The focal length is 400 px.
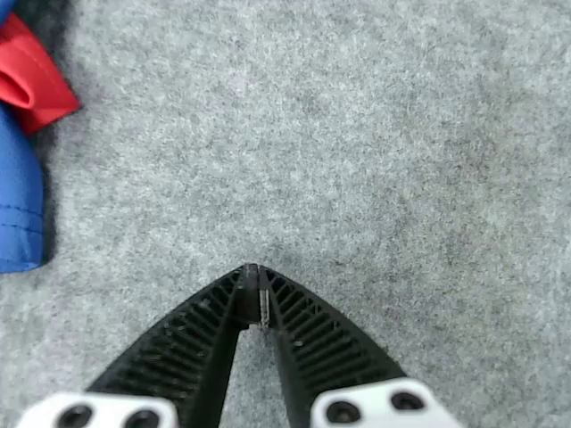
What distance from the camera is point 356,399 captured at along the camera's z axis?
73 mm

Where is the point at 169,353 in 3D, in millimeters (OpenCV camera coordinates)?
(-23, 32, 89)

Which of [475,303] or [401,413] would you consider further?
[475,303]

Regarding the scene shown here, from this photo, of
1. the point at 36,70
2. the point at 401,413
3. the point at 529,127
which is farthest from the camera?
the point at 529,127

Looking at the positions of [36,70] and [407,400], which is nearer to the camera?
[407,400]

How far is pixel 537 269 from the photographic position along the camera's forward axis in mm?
145

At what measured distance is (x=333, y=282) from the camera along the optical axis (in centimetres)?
14.2

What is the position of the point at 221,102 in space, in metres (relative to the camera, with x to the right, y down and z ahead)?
(-0.019, -0.039, 0.147)

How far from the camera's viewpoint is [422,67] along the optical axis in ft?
0.499

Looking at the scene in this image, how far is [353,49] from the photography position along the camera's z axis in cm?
15.2

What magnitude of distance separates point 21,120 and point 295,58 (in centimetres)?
9.7

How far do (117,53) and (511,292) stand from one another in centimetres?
16.4

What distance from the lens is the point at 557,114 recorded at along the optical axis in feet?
0.497

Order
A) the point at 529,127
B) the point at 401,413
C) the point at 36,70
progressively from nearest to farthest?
the point at 401,413
the point at 36,70
the point at 529,127

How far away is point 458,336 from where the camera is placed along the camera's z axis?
0.141m

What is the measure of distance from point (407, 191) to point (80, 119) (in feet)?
0.391

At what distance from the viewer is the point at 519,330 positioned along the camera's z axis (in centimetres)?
14.2

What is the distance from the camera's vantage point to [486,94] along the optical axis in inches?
5.97

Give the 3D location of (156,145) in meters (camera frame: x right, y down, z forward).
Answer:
(-0.042, -0.023, 0.144)

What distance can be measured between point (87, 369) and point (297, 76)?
0.125 metres

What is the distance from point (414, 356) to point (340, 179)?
0.217ft

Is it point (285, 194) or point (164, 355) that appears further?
point (285, 194)

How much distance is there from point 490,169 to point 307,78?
75 mm
